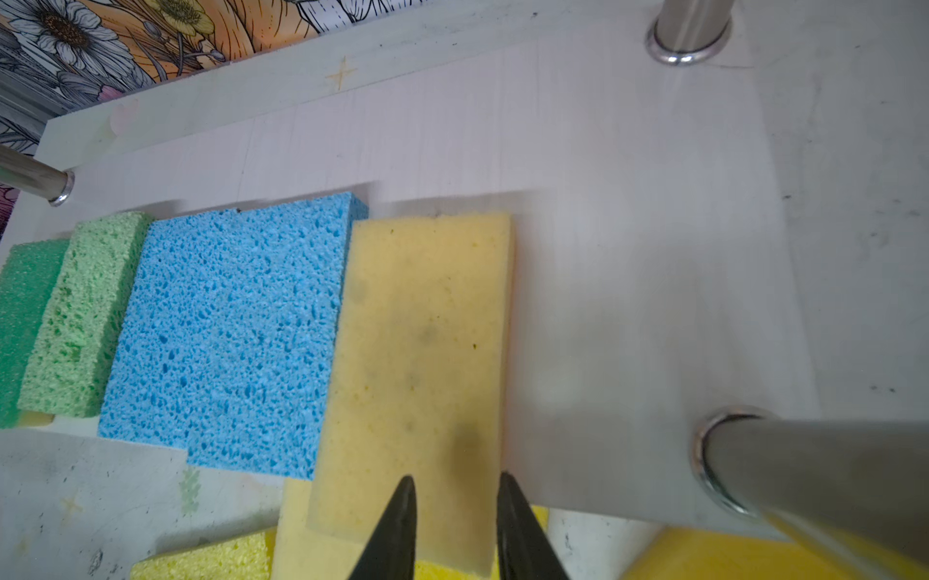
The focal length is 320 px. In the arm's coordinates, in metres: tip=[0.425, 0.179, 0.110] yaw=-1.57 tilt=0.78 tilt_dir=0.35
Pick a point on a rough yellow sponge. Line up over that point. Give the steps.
Rough yellow sponge: pixel (421, 341)
Going straight down, the gripper lands at: (465, 482)
Error right in the picture ~ -0.015 m
Error up in the picture ~ 0.044 m
Picture right, in the arm's axes = (cos(yaw), sin(yaw)) = (cos(-1.57), sin(-1.57)) = (0.001, -1.000)
Picture up, in the arm's axes = (-sin(yaw), cos(yaw)) = (1.000, 0.001)
Move = error right * picture right + error up * picture up = -0.015 * (0.001, -1.000) + 0.044 * (1.000, 0.001) = (0.044, 0.015) m
Goal = tip + move = (0.425, 0.179) + (0.044, 0.015) = (0.469, 0.194) m
Length of the move = sqrt(0.044**2 + 0.015**2) = 0.046 m
Lined up to begin with (within 0.02 m)? 0.046 >= 0.02, so no
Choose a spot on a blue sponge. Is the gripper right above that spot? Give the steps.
Blue sponge: pixel (217, 387)
Going straight down, the gripper lands at: (465, 482)
Error right in the picture ~ -0.122 m
Error up in the picture ~ 0.031 m
Picture right, in the arm's axes = (cos(yaw), sin(yaw)) = (cos(-1.57), sin(-1.57)) = (0.001, -1.000)
Picture up, in the arm's axes = (-sin(yaw), cos(yaw)) = (1.000, 0.001)
Move = error right * picture right + error up * picture up = -0.122 * (0.001, -1.000) + 0.031 * (1.000, 0.001) = (0.031, 0.122) m
Goal = tip + move = (0.425, 0.179) + (0.031, 0.122) = (0.456, 0.301) m
Length of the move = sqrt(0.031**2 + 0.122**2) = 0.126 m
Lined up (within 0.02 m)? 0.126 >= 0.02, so no
